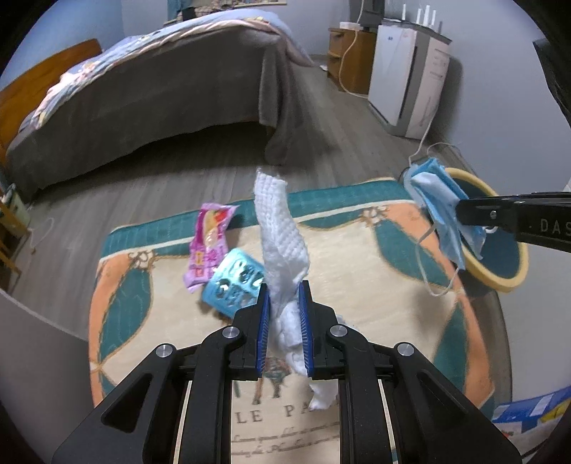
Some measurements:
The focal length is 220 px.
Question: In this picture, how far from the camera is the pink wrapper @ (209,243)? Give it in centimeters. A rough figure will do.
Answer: Looks like 24 cm.

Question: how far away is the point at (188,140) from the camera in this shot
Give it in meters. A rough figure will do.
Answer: It's 0.85 m away.

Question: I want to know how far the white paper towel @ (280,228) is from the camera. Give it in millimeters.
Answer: I'd estimate 121 mm.

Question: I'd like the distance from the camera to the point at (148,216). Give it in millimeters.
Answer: Roughly 603 mm.

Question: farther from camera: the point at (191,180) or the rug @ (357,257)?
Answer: The more distant is the point at (191,180).

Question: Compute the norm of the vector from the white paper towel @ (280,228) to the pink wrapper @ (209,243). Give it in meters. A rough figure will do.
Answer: Roughly 0.15 m.

